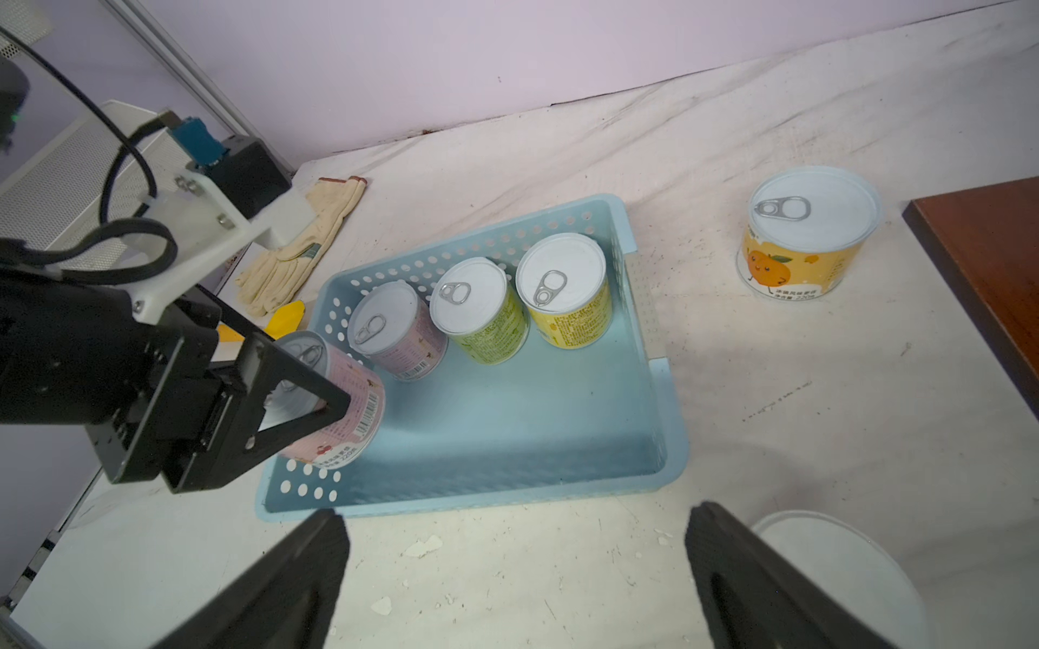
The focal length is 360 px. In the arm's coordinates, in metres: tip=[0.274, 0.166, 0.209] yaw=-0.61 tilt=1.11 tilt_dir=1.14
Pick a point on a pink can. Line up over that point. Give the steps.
Pink can: at (362, 392)
Where the gripper would land: (613, 567)
Offset right in the picture ≈ -0.147 m
Offset up in the picture ≈ 0.094 m
Picture right, in the arm's axes = (cos(yaw), sin(yaw)) = (cos(-0.61), sin(-0.61)) = (0.820, -0.573)
Picture up, in the arm's axes = (-sin(yaw), cos(yaw)) = (0.573, 0.820)
Move = offset right × picture right + offset up × picture up = -0.147 × (0.820, -0.573) + 0.094 × (0.573, 0.820) = (-0.067, 0.161) m
Goal = tip + move = (0.274, 0.166) + (-0.067, 0.161) = (0.207, 0.327) m
Distance to move = √((-0.067)² + 0.161²) = 0.174 m
Lined up to begin with (within 0.02 m)? 0.174 ≥ 0.02, so no
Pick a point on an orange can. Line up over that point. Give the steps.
Orange can: at (810, 236)
Where the gripper would land: (613, 567)
Offset right in the picture ≈ 0.166 m
Offset up in the picture ≈ 0.175 m
Picture right, in the arm's axes = (cos(yaw), sin(yaw)) = (cos(-0.61), sin(-0.61)) = (0.820, -0.573)
Picture up, in the arm's axes = (-sin(yaw), cos(yaw)) = (0.573, 0.820)
Move = offset right × picture right + offset up × picture up = 0.166 × (0.820, -0.573) + 0.175 × (0.573, 0.820) = (0.236, 0.048) m
Goal = tip + move = (0.274, 0.166) + (0.236, 0.048) = (0.510, 0.214) m
Distance to move = √(0.236² + 0.048²) = 0.241 m
Lined up to begin with (within 0.02 m)? 0.241 ≥ 0.02, so no
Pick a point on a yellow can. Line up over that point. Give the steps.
Yellow can: at (564, 290)
Where the gripper would land: (613, 567)
Offset right in the picture ≈ -0.005 m
Offset up in the picture ≈ 0.171 m
Picture right, in the arm's axes = (cos(yaw), sin(yaw)) = (cos(-0.61), sin(-0.61)) = (0.820, -0.573)
Picture up, in the arm's axes = (-sin(yaw), cos(yaw)) = (0.573, 0.820)
Move = offset right × picture right + offset up × picture up = -0.005 × (0.820, -0.573) + 0.171 × (0.573, 0.820) = (0.094, 0.143) m
Goal = tip + move = (0.274, 0.166) + (0.094, 0.143) = (0.368, 0.309) m
Distance to move = √(0.094² + 0.143²) = 0.171 m
Lined up to begin with (within 0.02 m)? 0.171 ≥ 0.02, so no
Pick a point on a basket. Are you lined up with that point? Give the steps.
Basket: at (534, 428)
Where the gripper would land: (613, 567)
Offset right in the picture ≈ -0.051 m
Offset up in the picture ≈ 0.092 m
Picture right, in the arm's axes = (cos(yaw), sin(yaw)) = (cos(-0.61), sin(-0.61)) = (0.820, -0.573)
Picture up, in the arm's axes = (-sin(yaw), cos(yaw)) = (0.573, 0.820)
Move = offset right × picture right + offset up × picture up = -0.051 × (0.820, -0.573) + 0.092 × (0.573, 0.820) = (0.011, 0.105) m
Goal = tip + move = (0.274, 0.166) + (0.011, 0.105) = (0.285, 0.271) m
Distance to move = √(0.011² + 0.105²) = 0.106 m
Lined up (within 0.02 m)? 0.106 ≥ 0.02, so no
